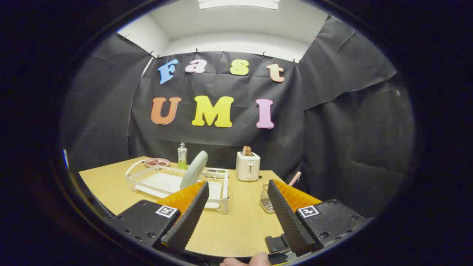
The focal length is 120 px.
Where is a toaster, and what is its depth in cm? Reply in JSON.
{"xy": [248, 166], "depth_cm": 65.4}
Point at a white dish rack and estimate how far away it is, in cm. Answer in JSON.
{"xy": [147, 181], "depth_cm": 39.1}
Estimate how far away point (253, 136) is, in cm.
101.7
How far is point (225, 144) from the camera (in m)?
0.98
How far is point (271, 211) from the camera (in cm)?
29.6
